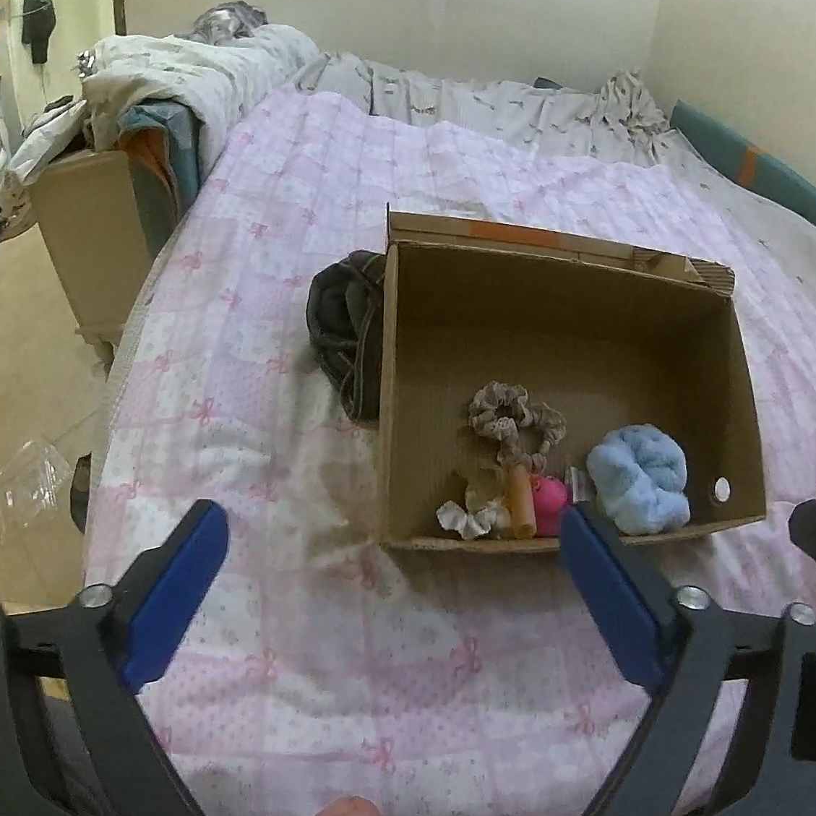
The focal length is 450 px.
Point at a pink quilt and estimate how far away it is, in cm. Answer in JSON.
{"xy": [269, 350], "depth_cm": 39.3}
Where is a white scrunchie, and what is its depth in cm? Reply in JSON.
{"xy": [465, 517], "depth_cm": 27.9}
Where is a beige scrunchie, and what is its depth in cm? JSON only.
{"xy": [504, 418], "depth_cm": 31.9}
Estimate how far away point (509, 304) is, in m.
0.328
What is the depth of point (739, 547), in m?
0.267
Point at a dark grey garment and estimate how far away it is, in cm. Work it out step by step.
Position in the image: (345, 328)
Edge pixels: (341, 402), (346, 256)
Apparent span = √((346 − 341)² + (402 − 256)²) = 146 px
Actual span ≈ 12.7 cm
Distance from the camera = focal length × actual span ÷ apparent span = 450 × 12.7 ÷ 146 = 39.1 cm
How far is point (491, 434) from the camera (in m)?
0.320
